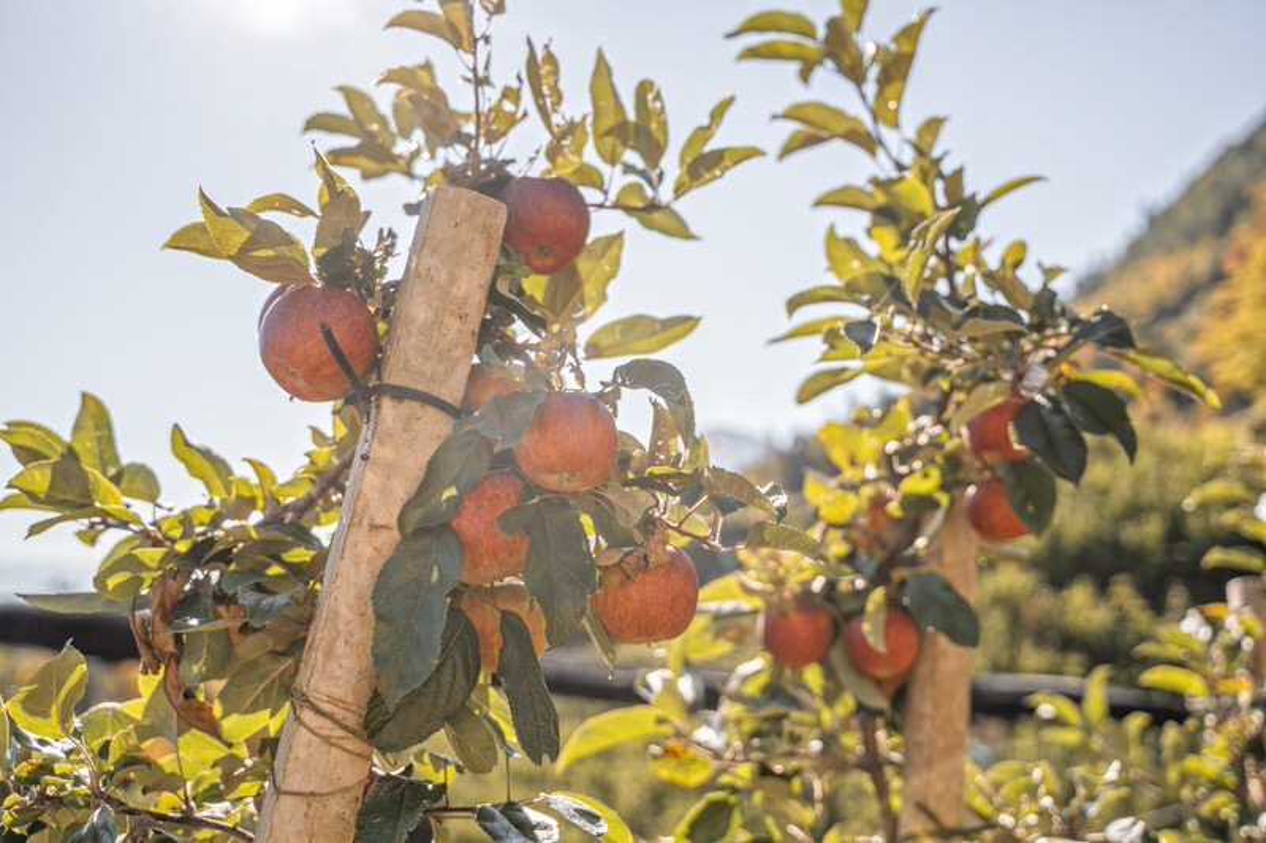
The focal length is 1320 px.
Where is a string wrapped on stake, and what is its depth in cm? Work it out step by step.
Pixel: (382, 386)
Edges: (322, 337), (459, 418)
Apparent span = √((459 - 322)² + (418 - 337)²) = 159 px
Actual span ≈ 9.9 cm
Distance = focal length × actual span / apparent span = 1320 × 9.9 / 159 = 82.2 cm
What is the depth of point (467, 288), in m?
0.85
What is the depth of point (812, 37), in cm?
121.7
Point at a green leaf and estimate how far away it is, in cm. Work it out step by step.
Pixel: (413, 609)
Edges: (388, 704), (434, 527)
Apparent span = √((434 - 388)² + (704 - 527)²) = 183 px
Actual span ≈ 10.4 cm
Distance = focal length × actual span / apparent span = 1320 × 10.4 / 183 = 75.0 cm
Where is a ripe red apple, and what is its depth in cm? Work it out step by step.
Pixel: (309, 345)
Edges: (265, 367), (372, 313)
Apparent span = √((372 - 265)² + (367 - 313)²) = 120 px
Actual span ≈ 7.5 cm
Distance = focal length × actual span / apparent span = 1320 × 7.5 / 120 = 82.5 cm
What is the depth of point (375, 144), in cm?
101.1
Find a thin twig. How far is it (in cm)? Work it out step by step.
Pixel: (312, 494)
Edges: (255, 525), (355, 456)
Apparent span = √((355 - 255)² + (525 - 456)²) = 121 px
Actual span ≈ 8.4 cm
Distance = focal length × actual span / apparent span = 1320 × 8.4 / 121 = 91.6 cm
